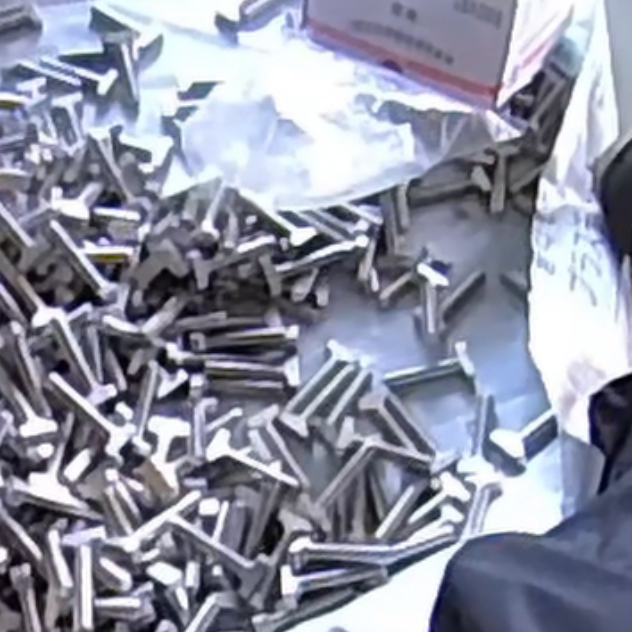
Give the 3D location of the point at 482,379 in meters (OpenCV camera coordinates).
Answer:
(0.097, 0.037, 0.775)

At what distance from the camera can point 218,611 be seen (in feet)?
2.239

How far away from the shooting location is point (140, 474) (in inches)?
27.81

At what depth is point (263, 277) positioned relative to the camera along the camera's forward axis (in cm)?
78.4

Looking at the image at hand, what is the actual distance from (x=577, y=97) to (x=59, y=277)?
359 millimetres

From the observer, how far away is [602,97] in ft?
2.848

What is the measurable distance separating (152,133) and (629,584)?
1.717 feet

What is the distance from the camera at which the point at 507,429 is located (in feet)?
2.482

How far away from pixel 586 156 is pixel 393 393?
214 mm

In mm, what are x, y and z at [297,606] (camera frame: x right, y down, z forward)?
(-9, 148, 689)

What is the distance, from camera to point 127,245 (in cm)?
77.9

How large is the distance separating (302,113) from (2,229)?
18.3 centimetres

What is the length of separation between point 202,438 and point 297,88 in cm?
20.1

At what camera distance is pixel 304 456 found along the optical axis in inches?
29.27

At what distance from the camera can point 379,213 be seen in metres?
0.809

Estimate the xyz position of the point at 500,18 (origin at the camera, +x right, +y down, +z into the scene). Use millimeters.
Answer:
(112, -180, 796)

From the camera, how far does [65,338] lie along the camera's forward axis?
2.396 feet
